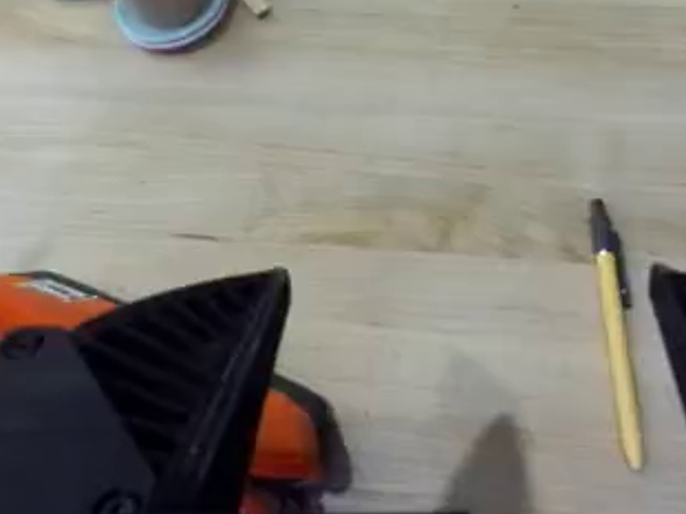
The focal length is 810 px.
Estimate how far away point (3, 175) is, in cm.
51.9
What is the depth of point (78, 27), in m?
0.566
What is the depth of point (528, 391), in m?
0.420
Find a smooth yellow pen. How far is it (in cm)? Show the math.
Pixel: (614, 294)
Edge pixels: (602, 203), (635, 467)
Size in the image = sqrt((635 - 602)**2 + (467 - 203)**2) = 266 px
Actual size ~ 14.2 cm
Distance = focal length * actual size / size in the image = 810 * 14.2 / 266 = 43.2 cm
